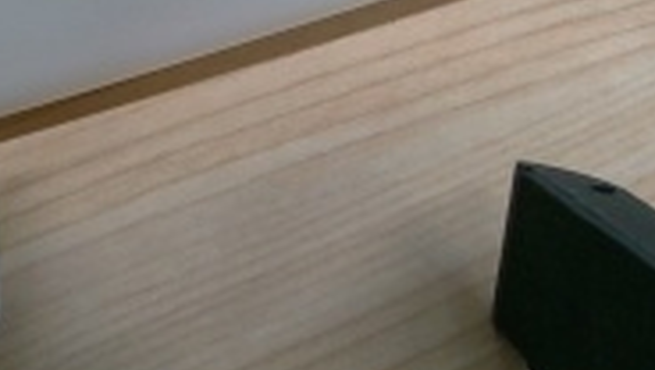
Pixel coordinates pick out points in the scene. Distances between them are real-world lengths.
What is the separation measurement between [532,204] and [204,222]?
45mm

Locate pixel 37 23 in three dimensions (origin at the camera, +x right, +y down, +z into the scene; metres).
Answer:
(-0.036, -0.021, 0.092)

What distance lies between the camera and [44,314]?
10.0cm

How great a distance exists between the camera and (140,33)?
0.102 meters

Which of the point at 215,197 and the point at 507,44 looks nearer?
the point at 215,197

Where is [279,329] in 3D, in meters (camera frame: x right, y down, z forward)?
(-0.007, 0.019, 0.105)

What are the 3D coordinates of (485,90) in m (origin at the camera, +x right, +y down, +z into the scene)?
(0.024, -0.015, 0.130)

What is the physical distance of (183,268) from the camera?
107 millimetres

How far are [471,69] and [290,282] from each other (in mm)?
49

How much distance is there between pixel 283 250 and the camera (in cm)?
11.1

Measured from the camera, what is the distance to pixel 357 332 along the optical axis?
0.351 feet

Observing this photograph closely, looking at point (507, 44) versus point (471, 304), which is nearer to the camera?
point (471, 304)

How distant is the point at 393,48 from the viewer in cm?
13.1

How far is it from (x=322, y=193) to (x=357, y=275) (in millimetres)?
13

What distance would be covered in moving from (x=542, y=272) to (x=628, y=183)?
44mm

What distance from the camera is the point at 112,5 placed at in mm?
95

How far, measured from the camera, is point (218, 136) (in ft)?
0.385

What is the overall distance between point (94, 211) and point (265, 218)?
2.5 cm

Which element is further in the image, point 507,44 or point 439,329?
point 507,44

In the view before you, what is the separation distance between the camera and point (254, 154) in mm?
117
